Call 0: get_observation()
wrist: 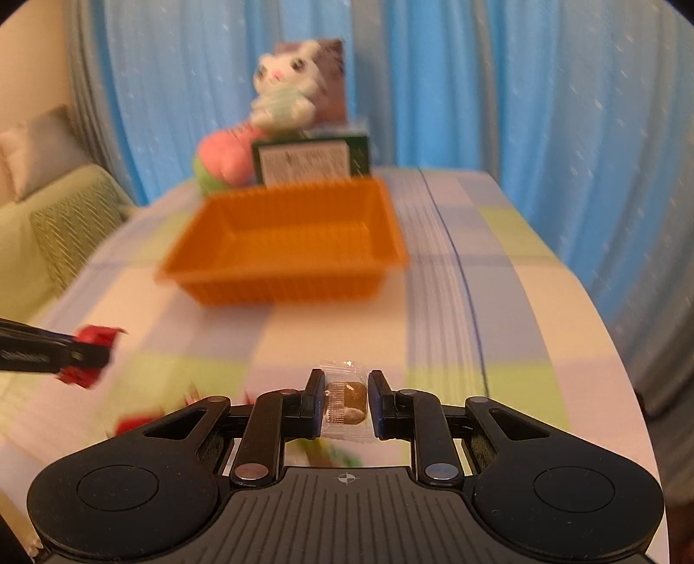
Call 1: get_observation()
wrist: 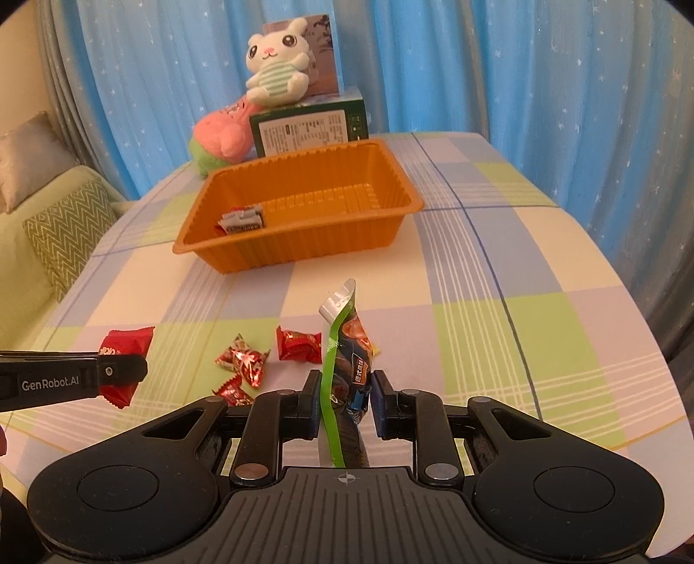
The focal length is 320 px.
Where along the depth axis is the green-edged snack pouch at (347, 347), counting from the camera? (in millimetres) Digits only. 135
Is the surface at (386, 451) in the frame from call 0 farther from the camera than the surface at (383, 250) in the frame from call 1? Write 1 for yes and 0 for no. 0
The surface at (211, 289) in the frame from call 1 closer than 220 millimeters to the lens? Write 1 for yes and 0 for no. 0
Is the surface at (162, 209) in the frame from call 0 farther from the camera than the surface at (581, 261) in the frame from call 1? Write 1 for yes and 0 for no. 1
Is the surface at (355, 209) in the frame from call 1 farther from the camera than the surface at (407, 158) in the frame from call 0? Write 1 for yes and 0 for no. 0
